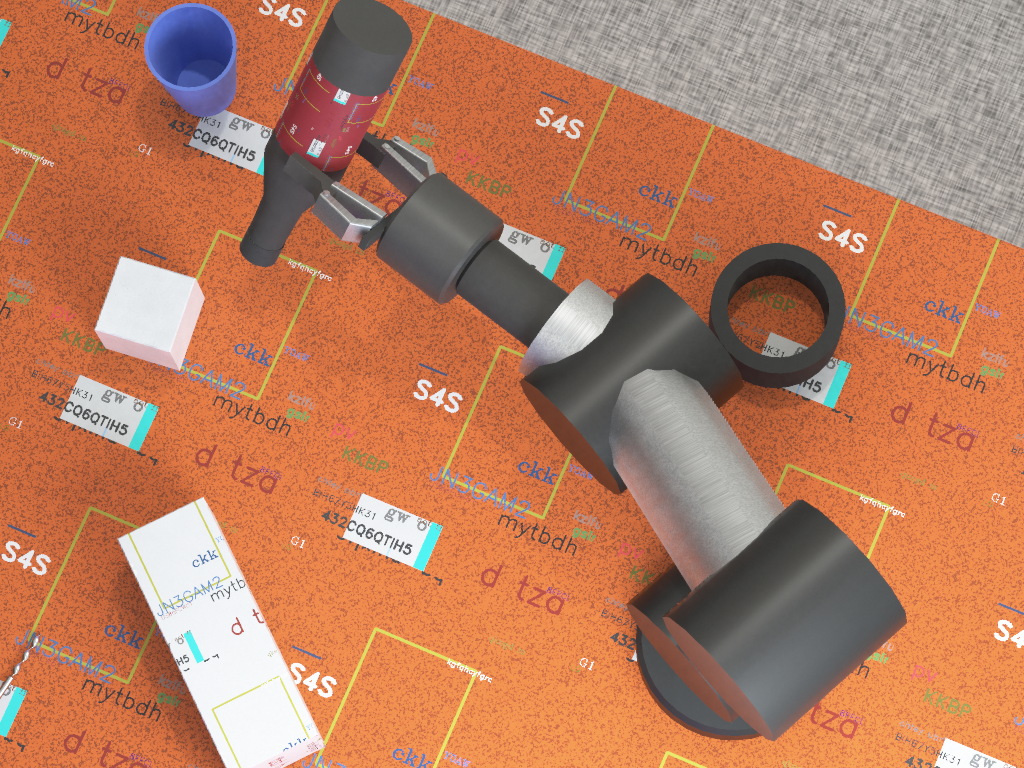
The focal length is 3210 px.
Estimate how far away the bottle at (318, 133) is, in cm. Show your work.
Real size ≈ 5.9 cm
Edge pixels: (281, 115), (355, 152)
Size in the image = √((355 − 281)² + (152 − 115)²) = 83 px
Depth = focal length × real size / size in the image = 3210 × 5.9 / 83 = 228.2 cm
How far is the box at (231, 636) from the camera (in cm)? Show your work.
Real size ≈ 7.0 cm
Edge pixels: (177, 663), (265, 621)
Size in the image = √((265 − 177)² + (663 − 621)²) = 98 px
Depth = focal length × real size / size in the image = 3210 × 7.0 / 98 = 229.3 cm
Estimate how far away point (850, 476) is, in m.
2.414
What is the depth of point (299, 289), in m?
2.457
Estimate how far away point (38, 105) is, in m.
2.497
